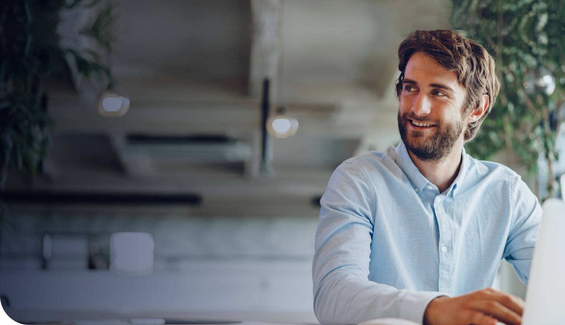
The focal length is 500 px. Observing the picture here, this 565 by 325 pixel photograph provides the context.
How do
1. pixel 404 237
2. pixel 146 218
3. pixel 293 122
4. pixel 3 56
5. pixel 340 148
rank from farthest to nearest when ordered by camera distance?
pixel 146 218
pixel 340 148
pixel 293 122
pixel 3 56
pixel 404 237

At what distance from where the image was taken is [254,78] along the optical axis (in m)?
6.02

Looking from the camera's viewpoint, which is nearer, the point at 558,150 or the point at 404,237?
the point at 404,237

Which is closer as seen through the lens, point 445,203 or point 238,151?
point 445,203

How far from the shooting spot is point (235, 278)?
753 centimetres

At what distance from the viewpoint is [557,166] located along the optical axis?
16.9 feet

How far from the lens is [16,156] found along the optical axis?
253cm

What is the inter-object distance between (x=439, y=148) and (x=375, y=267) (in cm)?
29

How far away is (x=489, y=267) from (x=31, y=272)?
25.1ft

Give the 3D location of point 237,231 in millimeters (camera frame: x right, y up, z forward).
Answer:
(-811, -1244, 9047)

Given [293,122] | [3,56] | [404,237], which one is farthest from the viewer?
[293,122]

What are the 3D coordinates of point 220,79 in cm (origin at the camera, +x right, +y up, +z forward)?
(-81, 107, 656)

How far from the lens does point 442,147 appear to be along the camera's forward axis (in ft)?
3.57

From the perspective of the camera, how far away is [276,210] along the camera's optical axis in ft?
28.4

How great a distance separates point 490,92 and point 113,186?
24.3 ft

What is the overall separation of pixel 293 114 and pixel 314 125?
31 centimetres

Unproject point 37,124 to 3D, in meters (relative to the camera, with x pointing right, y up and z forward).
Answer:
(-1.31, 0.20, 2.70)

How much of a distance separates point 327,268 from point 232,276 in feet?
22.6

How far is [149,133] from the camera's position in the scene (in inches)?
257

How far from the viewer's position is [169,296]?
7250 mm

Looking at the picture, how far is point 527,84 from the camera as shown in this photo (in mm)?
2658

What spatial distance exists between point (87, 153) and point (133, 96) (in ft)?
6.41

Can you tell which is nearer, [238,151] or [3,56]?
[3,56]
